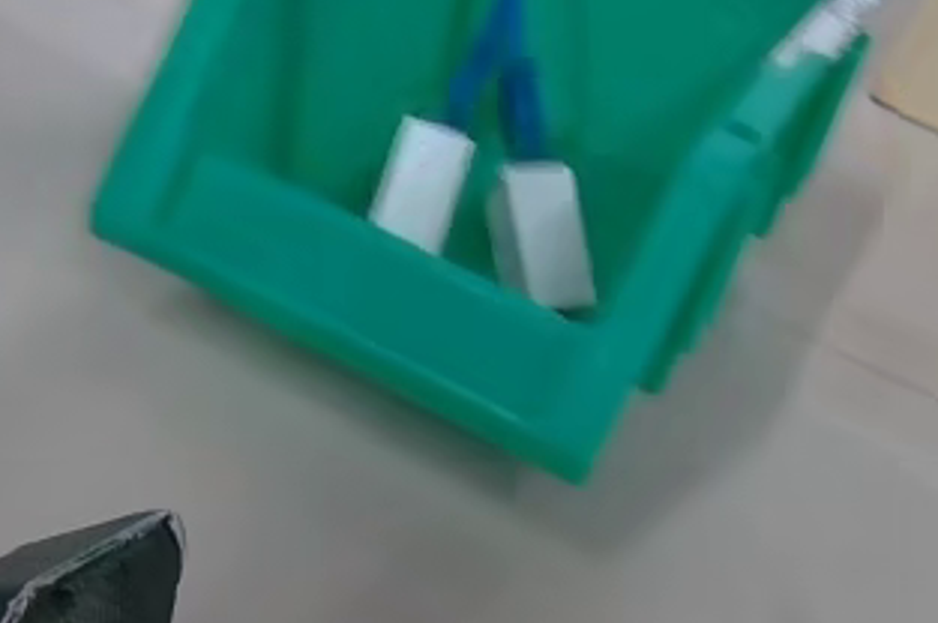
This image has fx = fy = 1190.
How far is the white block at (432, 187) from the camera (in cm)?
27.0
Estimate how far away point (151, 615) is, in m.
0.094
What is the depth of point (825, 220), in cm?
37.2
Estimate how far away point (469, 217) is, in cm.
30.8
